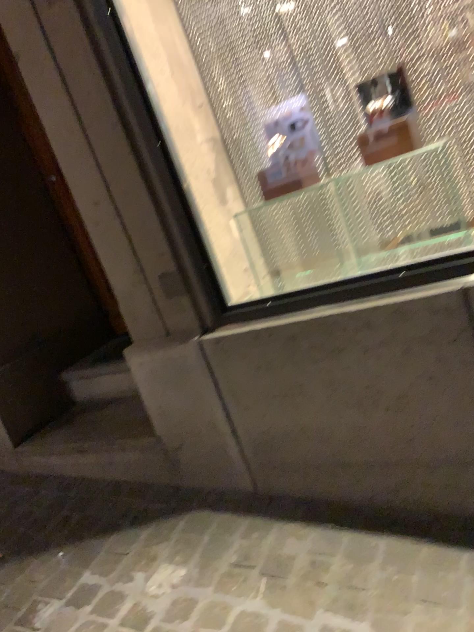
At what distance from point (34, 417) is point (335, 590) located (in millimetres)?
1660

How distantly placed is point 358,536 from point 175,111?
1381 millimetres

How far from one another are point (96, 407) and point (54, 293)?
670mm

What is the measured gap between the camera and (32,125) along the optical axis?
2.60 m

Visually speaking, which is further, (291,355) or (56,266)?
(56,266)

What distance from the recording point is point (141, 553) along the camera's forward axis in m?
1.62

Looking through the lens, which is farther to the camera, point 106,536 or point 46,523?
point 46,523

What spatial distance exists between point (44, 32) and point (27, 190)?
124cm

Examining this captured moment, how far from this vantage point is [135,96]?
4.99 ft

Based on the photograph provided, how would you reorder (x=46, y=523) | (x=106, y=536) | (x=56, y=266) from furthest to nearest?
(x=56, y=266) → (x=46, y=523) → (x=106, y=536)

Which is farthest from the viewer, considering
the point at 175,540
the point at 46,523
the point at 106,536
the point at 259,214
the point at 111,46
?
the point at 259,214

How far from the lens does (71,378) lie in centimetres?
255

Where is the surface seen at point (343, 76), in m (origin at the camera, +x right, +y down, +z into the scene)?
(0.36, -0.78, 1.77)

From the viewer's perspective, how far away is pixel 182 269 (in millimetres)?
1663

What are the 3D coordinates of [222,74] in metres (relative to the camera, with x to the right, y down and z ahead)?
(-0.05, -0.90, 2.02)

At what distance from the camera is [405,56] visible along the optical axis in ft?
5.48

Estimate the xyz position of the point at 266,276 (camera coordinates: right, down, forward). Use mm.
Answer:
(127, -133, 2158)

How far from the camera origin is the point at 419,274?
1.34 m

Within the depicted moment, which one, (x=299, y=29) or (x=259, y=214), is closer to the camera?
(x=299, y=29)

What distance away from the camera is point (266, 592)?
1359mm

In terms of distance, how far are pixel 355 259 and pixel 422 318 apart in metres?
0.28

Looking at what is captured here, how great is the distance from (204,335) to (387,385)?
22.4 inches

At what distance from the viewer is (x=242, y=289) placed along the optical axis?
70.3 inches
